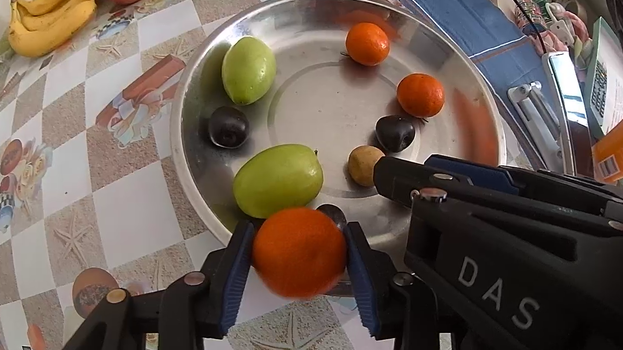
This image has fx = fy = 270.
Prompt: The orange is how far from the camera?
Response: Around 8.8 centimeters.

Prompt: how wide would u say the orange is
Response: Around 3.5 centimeters.

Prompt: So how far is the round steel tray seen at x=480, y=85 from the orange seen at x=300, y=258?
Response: Around 18.9 centimeters.

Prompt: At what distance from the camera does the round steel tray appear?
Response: Around 17.1 centimeters.

